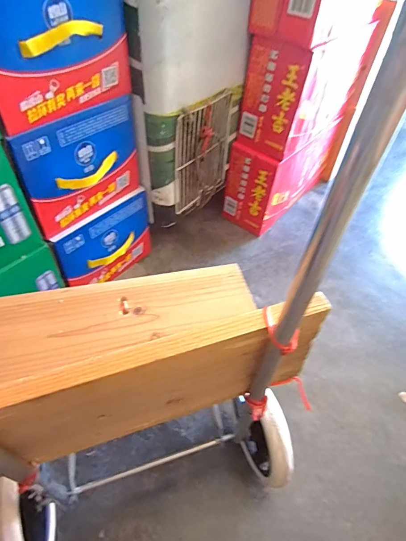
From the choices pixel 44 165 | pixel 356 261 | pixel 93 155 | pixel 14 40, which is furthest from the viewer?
pixel 356 261

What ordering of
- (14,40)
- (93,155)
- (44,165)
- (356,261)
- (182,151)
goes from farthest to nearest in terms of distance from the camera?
(356,261), (182,151), (93,155), (44,165), (14,40)

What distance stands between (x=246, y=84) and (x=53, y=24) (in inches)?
15.22

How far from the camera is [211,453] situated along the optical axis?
0.52 metres

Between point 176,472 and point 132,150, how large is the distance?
1.697ft

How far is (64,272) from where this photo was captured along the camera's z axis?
23.82 inches

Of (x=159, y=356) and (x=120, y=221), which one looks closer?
(x=159, y=356)

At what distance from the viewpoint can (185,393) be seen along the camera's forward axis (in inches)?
12.70

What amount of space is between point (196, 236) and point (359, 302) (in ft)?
1.31

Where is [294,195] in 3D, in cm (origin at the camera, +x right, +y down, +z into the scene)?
(23.9, -19.6, 90.5)

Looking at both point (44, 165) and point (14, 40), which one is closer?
point (14, 40)

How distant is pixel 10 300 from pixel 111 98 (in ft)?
1.05

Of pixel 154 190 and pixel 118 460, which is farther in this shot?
pixel 154 190

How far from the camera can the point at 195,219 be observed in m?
0.90

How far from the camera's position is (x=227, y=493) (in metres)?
0.49

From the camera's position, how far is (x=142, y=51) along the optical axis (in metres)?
0.49

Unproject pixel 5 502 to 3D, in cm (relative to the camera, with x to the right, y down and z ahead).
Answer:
(-20.0, 23.4, 34.8)

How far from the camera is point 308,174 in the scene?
90.9 cm

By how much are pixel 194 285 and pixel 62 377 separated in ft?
0.83

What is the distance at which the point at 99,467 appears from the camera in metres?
0.51

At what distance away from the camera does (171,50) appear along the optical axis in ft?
1.63

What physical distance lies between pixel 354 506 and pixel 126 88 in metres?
0.69

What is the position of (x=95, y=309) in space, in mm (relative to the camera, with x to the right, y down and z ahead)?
(-138, 50, 445)
